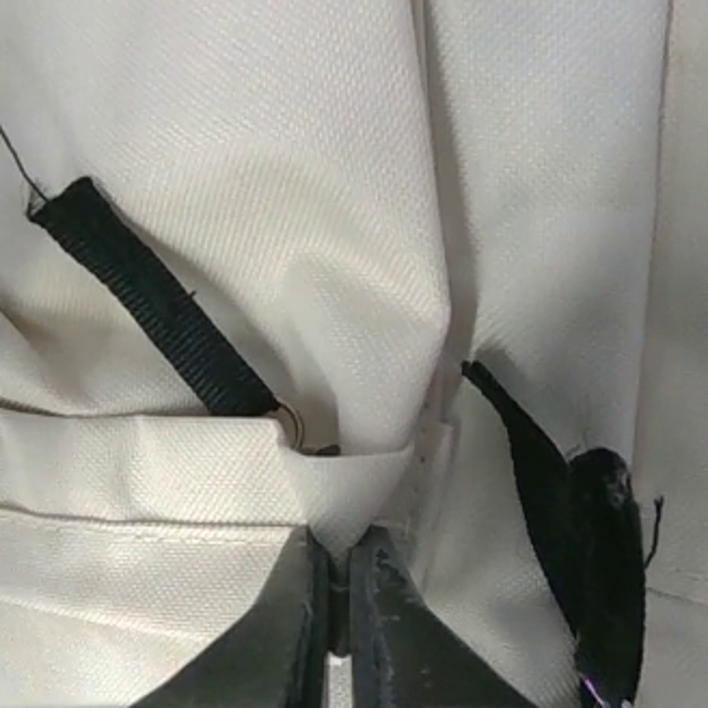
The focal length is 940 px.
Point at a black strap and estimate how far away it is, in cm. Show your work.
Position in the image: (74, 214)
Edges: (59, 197), (262, 415)
Apparent size = sqrt((262 - 59)^2 + (415 - 197)^2) = 298 px
True size: about 4.9 cm
Distance = focal length * true size / apparent size = 940 * 4.9 / 298 = 15.5 cm
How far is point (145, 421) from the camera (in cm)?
15.5
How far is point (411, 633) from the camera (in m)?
0.096
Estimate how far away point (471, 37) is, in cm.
12.4
